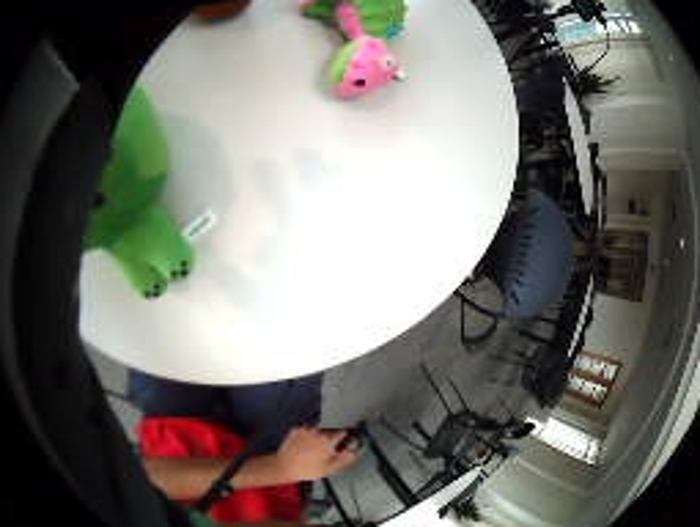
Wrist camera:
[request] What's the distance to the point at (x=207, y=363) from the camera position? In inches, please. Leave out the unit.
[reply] 7.6
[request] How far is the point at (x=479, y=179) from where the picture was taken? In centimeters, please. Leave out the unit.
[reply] 31.2
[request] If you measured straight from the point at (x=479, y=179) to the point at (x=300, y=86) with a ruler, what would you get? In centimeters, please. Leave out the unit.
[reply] 31.4
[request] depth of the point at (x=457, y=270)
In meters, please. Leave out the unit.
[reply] 0.312
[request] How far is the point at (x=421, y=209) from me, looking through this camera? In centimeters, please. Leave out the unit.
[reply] 26.8
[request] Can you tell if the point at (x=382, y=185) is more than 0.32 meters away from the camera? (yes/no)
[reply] no
